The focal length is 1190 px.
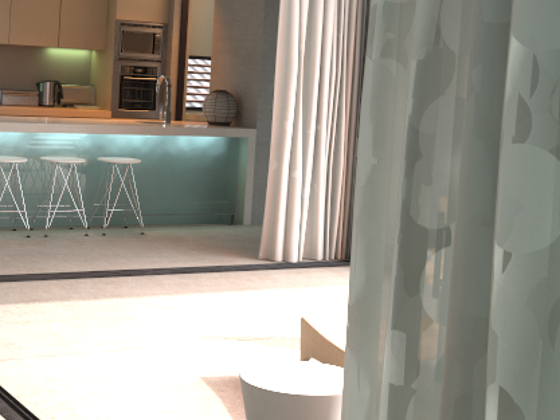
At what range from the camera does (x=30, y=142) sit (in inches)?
398

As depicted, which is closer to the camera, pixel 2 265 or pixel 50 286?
pixel 50 286

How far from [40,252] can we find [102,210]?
62.1 inches

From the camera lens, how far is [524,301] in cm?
184

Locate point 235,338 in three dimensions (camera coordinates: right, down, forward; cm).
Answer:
(-25, 72, 678)

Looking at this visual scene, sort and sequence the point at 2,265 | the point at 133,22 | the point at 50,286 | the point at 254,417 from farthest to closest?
the point at 133,22 > the point at 2,265 > the point at 50,286 > the point at 254,417

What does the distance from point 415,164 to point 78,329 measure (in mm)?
4921

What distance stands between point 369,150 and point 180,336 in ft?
15.4

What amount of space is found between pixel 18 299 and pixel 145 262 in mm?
1574

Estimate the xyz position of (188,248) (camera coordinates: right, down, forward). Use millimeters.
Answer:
(-731, 307, 9592)

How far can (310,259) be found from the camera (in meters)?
9.44

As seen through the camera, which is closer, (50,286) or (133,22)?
(50,286)

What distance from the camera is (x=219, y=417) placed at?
17.5 feet

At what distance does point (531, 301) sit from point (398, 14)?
2.06 ft

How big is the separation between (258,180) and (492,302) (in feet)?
30.4

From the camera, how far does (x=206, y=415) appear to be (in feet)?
17.6

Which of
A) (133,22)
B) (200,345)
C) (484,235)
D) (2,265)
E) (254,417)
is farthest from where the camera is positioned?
(133,22)

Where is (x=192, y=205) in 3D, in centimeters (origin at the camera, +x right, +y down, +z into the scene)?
(-80, -4, 1099)

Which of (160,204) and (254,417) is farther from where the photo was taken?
(160,204)

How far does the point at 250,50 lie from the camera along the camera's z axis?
11106mm

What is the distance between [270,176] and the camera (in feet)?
30.3

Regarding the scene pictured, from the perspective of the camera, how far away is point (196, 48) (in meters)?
13.1

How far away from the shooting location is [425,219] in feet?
7.05
